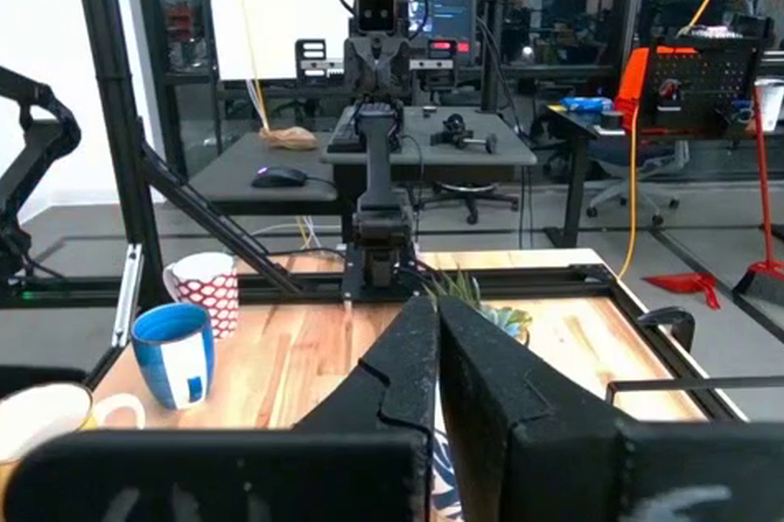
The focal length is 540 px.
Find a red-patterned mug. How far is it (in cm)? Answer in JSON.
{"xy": [201, 275], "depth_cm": 71.1}
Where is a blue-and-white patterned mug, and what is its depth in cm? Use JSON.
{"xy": [172, 340], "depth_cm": 57.1}
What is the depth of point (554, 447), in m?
0.05
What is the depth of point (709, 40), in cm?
213.5
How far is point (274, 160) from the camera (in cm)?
137.4
